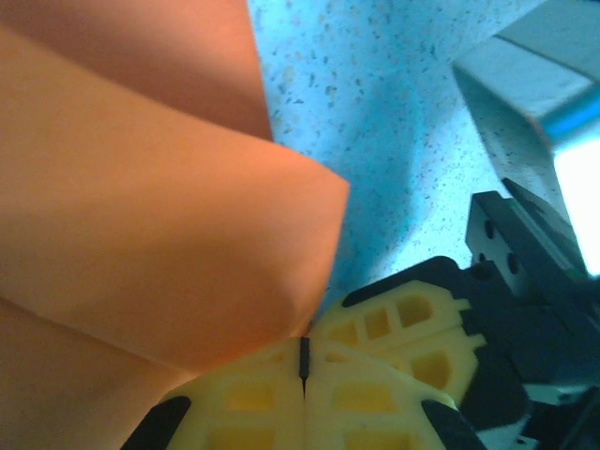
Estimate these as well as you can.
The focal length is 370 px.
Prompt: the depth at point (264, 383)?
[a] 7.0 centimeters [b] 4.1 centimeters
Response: [a] 7.0 centimeters

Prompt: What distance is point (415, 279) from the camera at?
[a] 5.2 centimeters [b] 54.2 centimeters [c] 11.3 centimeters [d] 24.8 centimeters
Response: [c] 11.3 centimeters

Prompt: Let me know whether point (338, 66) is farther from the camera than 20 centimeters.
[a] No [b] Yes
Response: [a] No

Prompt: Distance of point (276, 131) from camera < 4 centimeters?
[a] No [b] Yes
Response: [a] No

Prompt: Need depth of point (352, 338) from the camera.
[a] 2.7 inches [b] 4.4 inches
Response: [b] 4.4 inches

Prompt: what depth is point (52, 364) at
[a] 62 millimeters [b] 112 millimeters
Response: [a] 62 millimeters

